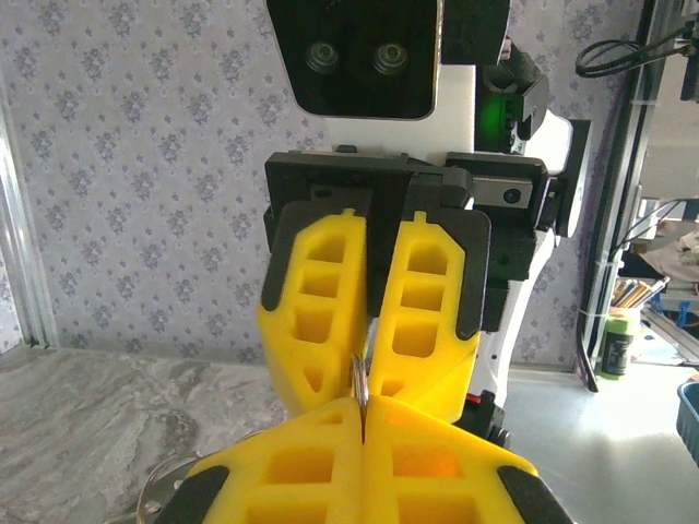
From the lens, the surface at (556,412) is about 64 cm away.
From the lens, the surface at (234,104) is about 69 cm away.
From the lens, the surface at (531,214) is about 15 cm away.
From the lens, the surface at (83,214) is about 77 cm away.
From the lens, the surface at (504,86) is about 24 cm away.
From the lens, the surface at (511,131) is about 24 cm away.
